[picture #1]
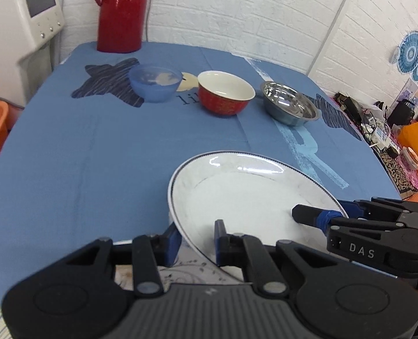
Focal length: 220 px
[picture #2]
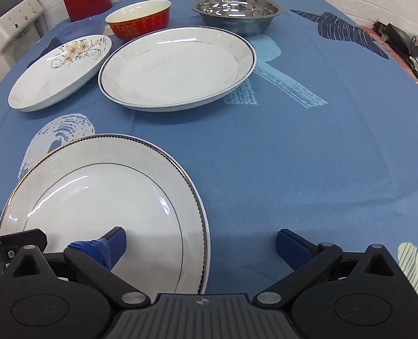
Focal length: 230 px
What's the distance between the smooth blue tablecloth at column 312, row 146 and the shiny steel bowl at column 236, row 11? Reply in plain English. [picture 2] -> Close to 296 mm.
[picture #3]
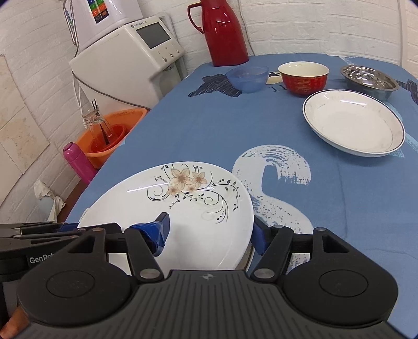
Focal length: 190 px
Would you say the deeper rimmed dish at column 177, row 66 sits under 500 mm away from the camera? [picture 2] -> yep
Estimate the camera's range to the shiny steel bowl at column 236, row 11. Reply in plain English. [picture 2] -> It's 335 mm away.
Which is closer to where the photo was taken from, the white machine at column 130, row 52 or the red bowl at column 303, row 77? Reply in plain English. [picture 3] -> The nearer one is the red bowl.
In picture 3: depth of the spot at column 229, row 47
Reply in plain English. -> Roughly 576 mm.
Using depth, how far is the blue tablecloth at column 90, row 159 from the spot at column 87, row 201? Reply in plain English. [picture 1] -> ~65 mm
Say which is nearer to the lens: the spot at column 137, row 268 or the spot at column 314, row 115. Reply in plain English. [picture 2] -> It's the spot at column 137, row 268.
